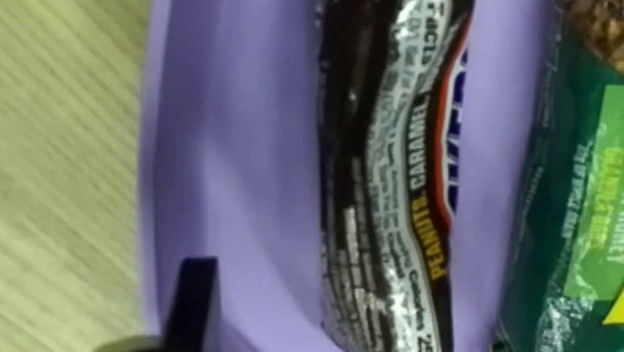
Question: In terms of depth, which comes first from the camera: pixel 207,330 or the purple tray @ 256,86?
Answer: It's pixel 207,330.

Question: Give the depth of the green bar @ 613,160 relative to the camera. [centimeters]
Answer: Roughly 17.6 cm from the viewpoint.

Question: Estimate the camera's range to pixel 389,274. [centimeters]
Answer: It's 16.9 cm away.

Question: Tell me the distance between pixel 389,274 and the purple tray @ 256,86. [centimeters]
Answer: They're about 5.4 cm apart.

